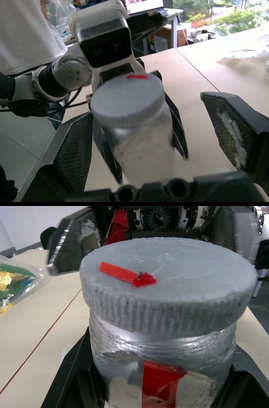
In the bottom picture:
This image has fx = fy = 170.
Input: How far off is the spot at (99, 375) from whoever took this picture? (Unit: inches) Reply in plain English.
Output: Measured from the camera, the spot at (99, 375) is 2.4in away.
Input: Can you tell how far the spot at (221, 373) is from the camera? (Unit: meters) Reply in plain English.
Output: The spot at (221, 373) lies at roughly 0.057m from the camera.
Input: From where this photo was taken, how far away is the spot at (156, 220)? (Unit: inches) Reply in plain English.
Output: Measured from the camera, the spot at (156, 220) is 4.5in away.
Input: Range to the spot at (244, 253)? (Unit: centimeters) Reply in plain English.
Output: The distance from the camera to the spot at (244, 253) is 6.2cm.
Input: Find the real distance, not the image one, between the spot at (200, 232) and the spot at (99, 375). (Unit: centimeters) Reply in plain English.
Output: The estimated distance from the spot at (99, 375) to the spot at (200, 232) is 10.5cm.
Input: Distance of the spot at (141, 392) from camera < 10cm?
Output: yes
